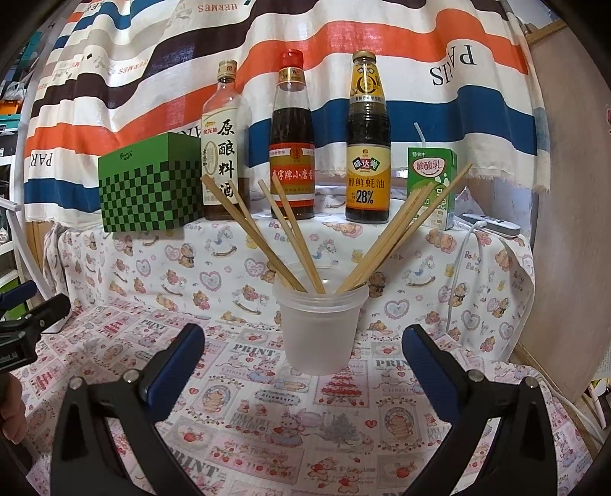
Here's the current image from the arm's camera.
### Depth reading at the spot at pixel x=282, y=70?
0.247 m

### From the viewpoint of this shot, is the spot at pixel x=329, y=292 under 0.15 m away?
No

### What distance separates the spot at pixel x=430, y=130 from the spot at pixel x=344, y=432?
0.387 m

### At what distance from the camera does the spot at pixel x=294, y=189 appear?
0.289 m

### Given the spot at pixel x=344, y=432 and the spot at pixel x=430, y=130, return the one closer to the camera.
The spot at pixel x=344, y=432

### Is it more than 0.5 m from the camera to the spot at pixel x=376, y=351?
No

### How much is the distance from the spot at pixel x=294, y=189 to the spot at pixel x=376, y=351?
0.229 m

